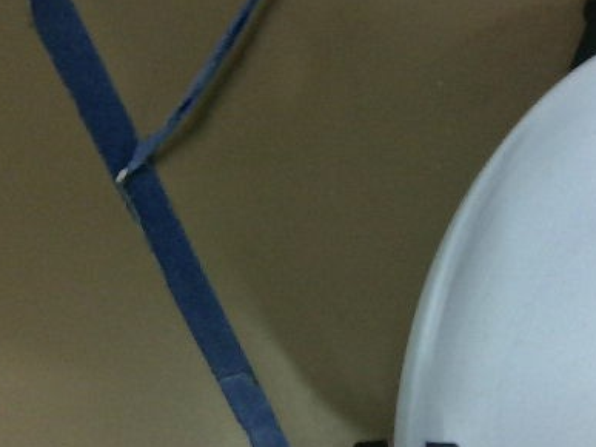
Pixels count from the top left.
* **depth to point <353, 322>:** 20 centimeters
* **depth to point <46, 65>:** 17 centimeters
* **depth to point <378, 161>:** 19 centimeters
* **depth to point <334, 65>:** 18 centimeters
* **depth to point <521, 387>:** 18 centimeters
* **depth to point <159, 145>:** 18 centimeters
